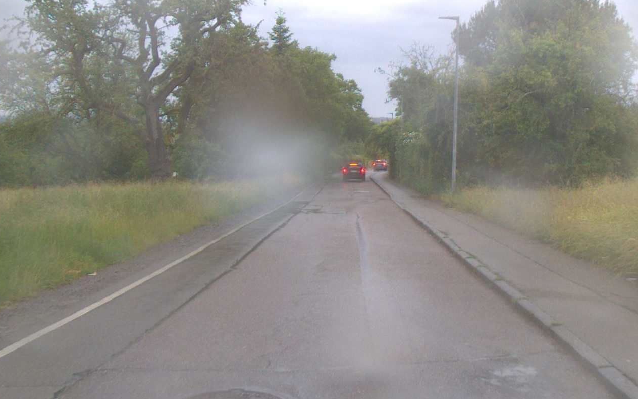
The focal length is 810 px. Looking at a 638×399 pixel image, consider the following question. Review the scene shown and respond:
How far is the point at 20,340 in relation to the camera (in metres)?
7.66

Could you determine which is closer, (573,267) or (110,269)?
(573,267)

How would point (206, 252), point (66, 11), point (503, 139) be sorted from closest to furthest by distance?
point (206, 252), point (503, 139), point (66, 11)

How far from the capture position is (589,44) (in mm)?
25165

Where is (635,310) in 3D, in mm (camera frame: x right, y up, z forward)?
(3170, -1059, 8027)

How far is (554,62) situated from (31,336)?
2041 centimetres

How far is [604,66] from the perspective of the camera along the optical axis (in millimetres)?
25204

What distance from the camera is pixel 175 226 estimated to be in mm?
19482

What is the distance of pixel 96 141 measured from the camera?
54.4 metres

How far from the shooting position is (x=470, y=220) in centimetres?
2045

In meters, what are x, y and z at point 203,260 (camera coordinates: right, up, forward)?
(-1.93, -0.97, 13.84)

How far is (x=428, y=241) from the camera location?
16895mm

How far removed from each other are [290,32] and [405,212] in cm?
3770

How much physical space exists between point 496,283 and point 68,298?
5.43m

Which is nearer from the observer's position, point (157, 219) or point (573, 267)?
point (573, 267)

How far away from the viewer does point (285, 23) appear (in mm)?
60852

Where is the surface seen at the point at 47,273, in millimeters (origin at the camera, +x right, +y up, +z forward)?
(-3706, -958, 11491)

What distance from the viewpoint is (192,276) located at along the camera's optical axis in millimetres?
12075

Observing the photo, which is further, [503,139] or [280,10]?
[280,10]

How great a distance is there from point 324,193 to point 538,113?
1949 centimetres

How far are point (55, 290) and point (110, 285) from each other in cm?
71

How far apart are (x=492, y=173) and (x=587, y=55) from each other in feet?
37.2

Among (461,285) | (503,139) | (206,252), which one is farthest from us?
(503,139)
